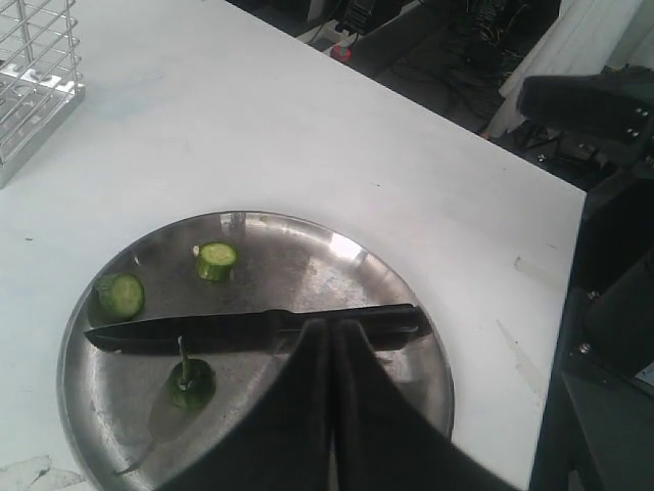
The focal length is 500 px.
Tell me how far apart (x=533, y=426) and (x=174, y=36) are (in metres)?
0.626

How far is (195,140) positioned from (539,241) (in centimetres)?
37.6

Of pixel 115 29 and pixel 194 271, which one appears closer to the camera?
pixel 194 271

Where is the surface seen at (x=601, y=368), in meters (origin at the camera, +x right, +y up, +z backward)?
(0.228, -0.120, -0.420)

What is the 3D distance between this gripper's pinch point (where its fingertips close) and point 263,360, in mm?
241

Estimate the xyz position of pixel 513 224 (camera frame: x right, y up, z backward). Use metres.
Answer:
(0.205, -0.002, -0.552)

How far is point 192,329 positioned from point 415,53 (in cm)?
282.9

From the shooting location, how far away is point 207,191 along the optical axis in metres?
0.461

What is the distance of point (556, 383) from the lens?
403mm

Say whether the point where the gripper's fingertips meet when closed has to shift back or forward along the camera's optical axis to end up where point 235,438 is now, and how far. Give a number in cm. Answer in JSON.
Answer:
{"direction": "back", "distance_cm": 4.8}

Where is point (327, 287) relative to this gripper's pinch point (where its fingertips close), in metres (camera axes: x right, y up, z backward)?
(0.000, -0.021, -0.292)

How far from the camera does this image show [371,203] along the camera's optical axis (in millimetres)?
516

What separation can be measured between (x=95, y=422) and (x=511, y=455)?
10.53 inches

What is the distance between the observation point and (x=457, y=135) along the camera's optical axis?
2.245ft

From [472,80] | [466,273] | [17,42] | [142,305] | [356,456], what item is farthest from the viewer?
[472,80]

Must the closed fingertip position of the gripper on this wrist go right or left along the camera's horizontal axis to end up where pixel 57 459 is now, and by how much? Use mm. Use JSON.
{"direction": "left", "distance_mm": 145}

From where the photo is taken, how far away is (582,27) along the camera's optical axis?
1889 millimetres

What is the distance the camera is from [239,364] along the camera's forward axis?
34.2 centimetres

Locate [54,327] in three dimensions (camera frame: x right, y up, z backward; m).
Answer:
(-0.173, -0.067, -0.324)

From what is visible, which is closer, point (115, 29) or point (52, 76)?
point (52, 76)

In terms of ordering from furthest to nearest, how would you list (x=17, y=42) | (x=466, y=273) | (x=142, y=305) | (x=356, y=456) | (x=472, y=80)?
(x=472, y=80), (x=17, y=42), (x=466, y=273), (x=142, y=305), (x=356, y=456)

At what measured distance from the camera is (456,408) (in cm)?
36.2

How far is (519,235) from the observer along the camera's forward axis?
0.538 metres

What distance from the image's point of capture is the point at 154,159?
47.7 cm

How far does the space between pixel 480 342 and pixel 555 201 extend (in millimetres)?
281

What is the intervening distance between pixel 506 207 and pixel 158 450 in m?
0.441

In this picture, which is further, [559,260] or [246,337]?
[559,260]
